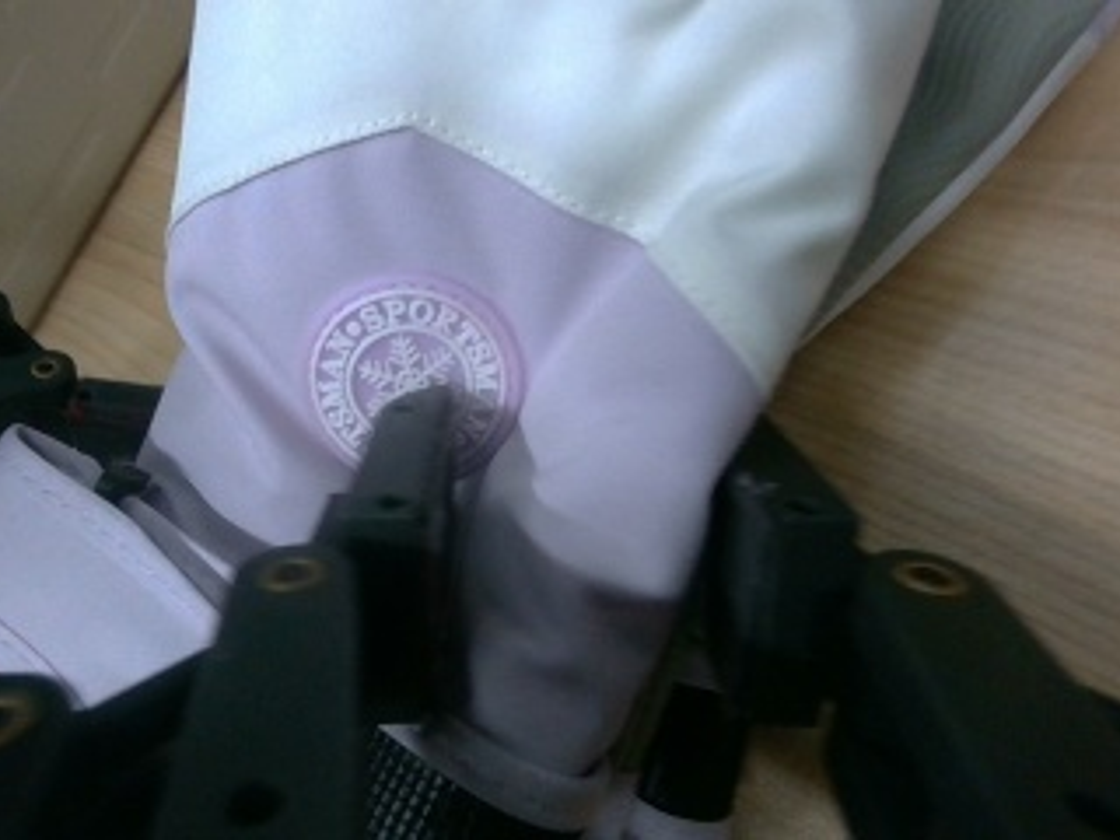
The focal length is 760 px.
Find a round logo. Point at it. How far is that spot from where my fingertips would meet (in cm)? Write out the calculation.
Where the fingertips would meet: at (549, 463), depth ≈ 11.2 cm
Round logo: at (414, 337), depth ≈ 9.6 cm
Ahead = object depth - fingertip depth = 9.6 - 11.2 = -1.6 cm
Right of the fingertips ≈ -1.8 cm
Down from the fingertips ≈ -1.7 cm
Distance = √(ahead² + right² + down²) = √((-1.6)² + (-1.8)² + (-1.7)²) = 2.9 cm
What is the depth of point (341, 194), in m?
0.093
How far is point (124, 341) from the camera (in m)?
0.212
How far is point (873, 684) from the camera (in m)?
0.065
